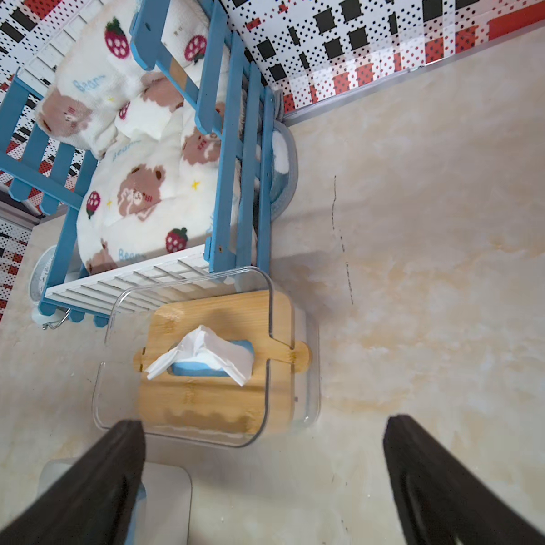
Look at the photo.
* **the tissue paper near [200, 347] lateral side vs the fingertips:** Left
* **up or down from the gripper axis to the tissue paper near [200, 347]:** Down
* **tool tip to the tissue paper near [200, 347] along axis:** 13.6 centimetres
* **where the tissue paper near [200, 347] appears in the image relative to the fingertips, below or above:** Above
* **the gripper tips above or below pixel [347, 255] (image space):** Below
